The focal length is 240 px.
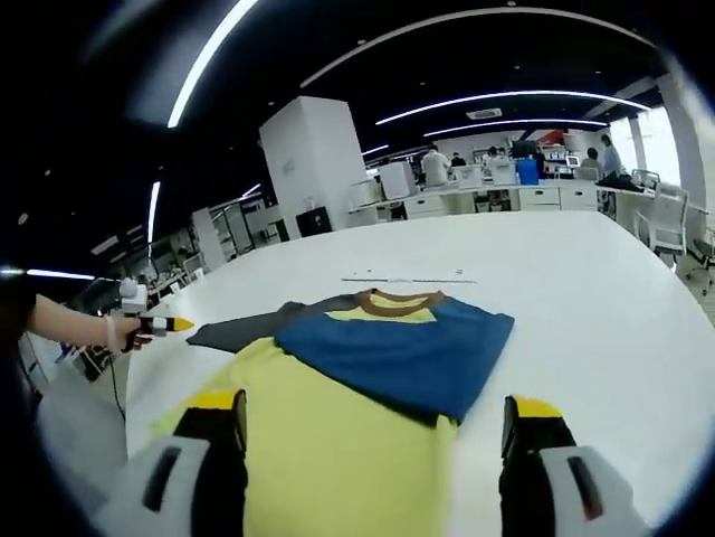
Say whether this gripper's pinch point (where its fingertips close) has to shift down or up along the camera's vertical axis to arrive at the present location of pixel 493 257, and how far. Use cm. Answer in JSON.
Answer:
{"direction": "up", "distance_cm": 10.9}

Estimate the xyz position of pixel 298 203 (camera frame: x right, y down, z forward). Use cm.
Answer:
(-97.6, -109.9, 293.1)

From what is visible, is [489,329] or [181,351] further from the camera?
[181,351]

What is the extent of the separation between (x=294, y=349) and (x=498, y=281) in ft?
1.05

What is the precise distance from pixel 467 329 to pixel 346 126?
3.56 metres

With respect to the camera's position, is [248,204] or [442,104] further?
[248,204]

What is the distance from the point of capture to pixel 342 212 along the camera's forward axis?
2.87 metres

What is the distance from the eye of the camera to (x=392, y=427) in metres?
0.17

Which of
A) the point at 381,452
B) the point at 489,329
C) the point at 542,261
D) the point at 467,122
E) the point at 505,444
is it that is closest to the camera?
the point at 505,444

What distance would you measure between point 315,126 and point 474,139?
455.3cm

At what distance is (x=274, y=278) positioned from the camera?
0.71 m

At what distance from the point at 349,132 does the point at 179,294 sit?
3.05 metres

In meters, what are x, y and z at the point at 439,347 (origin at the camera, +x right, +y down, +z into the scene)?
(0.072, 0.066, 0.235)

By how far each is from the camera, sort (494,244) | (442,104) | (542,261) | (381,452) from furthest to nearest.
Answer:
(442,104), (494,244), (542,261), (381,452)

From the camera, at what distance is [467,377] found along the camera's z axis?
7.24 inches

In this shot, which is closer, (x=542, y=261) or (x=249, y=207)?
(x=542, y=261)

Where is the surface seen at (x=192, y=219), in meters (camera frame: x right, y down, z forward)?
(-4.396, -1.599, 4.409)

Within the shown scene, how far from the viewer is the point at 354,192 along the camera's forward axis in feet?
8.44

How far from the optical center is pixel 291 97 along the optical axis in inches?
92.61

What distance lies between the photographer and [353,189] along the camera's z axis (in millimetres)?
2560

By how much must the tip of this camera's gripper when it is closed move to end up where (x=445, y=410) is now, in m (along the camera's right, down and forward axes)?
(0.044, 0.039, 0.027)

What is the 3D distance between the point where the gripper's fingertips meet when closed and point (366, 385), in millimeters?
94

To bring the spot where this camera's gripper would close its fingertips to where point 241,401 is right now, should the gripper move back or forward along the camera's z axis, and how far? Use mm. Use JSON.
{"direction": "back", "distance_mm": 40}

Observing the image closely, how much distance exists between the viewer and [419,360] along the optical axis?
0.732 ft

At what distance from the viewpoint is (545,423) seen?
0.06 metres

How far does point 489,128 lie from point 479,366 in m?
6.65

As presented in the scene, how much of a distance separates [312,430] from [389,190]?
2.47m
